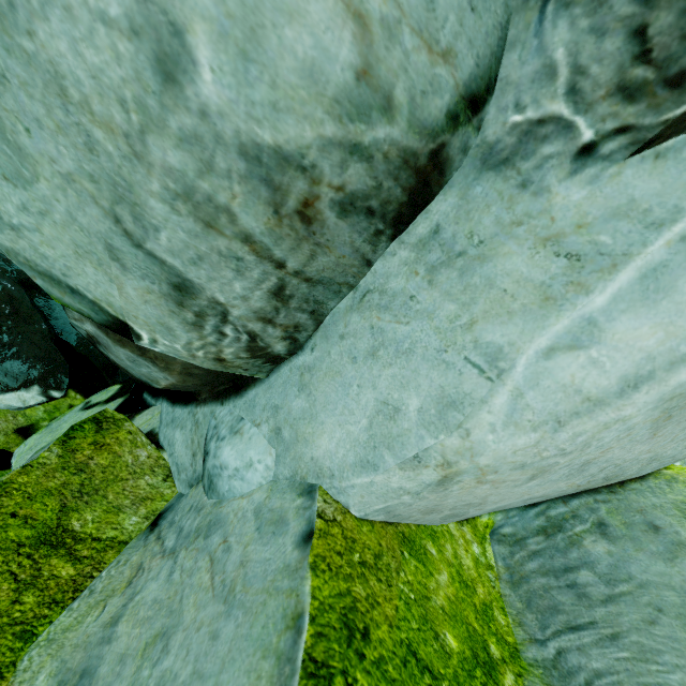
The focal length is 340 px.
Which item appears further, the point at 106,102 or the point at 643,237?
the point at 643,237

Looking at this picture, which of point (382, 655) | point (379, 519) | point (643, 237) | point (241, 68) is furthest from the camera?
point (379, 519)

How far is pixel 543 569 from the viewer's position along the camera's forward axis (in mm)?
1319

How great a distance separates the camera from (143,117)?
603mm

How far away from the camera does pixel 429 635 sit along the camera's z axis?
940 mm

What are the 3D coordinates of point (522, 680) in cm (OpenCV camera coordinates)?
(56, 105, 107)

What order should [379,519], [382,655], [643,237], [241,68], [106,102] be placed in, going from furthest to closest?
[379,519] → [382,655] → [643,237] → [106,102] → [241,68]

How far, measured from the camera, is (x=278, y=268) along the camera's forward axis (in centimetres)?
86

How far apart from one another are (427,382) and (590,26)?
2.50 feet

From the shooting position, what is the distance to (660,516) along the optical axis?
4.08 ft

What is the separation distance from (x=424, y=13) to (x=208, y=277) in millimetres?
665

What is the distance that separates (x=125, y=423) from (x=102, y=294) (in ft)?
4.10

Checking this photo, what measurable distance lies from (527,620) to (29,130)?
1.98 m

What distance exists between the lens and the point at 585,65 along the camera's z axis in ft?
2.13

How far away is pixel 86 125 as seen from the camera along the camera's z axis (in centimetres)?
65

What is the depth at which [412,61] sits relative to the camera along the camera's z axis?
613 millimetres

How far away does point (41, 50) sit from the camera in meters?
0.59

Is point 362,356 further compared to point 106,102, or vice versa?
point 362,356

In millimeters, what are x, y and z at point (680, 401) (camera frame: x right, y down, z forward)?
(801, 139, 815)

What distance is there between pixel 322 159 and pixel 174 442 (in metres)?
1.76

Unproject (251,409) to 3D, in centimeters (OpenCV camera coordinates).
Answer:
(-36, 26, 135)

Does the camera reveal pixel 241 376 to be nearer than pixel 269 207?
No

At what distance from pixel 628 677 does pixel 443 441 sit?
923 millimetres
